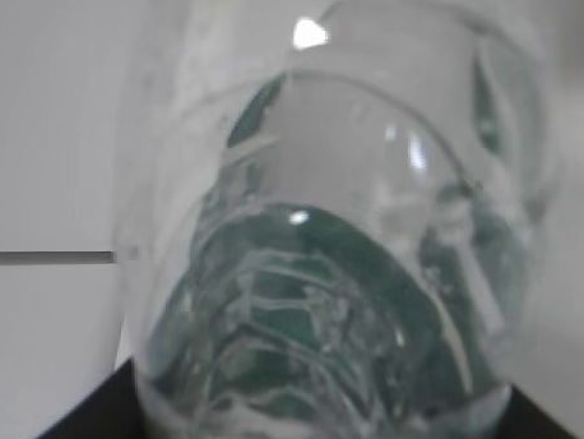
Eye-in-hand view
The spot at pixel (x=106, y=304) vs the spot at pixel (x=571, y=149), which is nearer the lens? Use a full sentence.
In the depth comparison of the spot at pixel (x=106, y=304) and the spot at pixel (x=571, y=149), the closer one is the spot at pixel (x=571, y=149).

Could you estimate how far the spot at pixel (x=125, y=4) is from the camera? Use a full sentence.
The range from the camera to the spot at pixel (x=125, y=4) is 14.9 inches.

Along the viewing direction, how far away is the spot at pixel (x=29, y=180)? Use a full sentence.
Measured from the camera, the spot at pixel (x=29, y=180) is 14.1 inches away.

